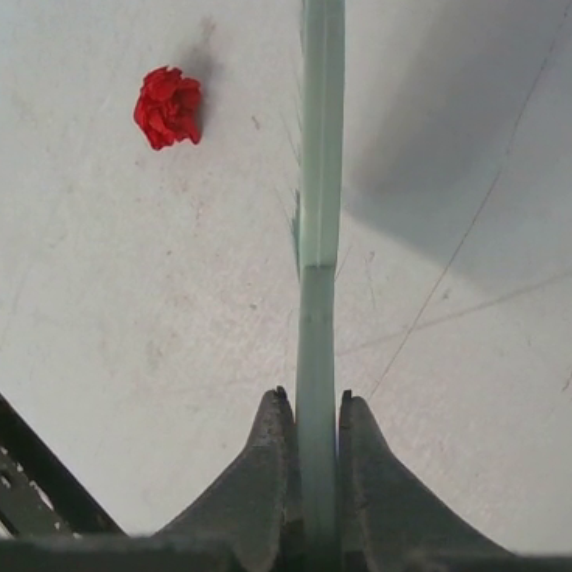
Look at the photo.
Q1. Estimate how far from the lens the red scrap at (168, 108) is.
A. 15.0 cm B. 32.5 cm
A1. B. 32.5 cm

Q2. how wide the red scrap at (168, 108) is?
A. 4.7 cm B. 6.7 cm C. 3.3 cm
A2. C. 3.3 cm

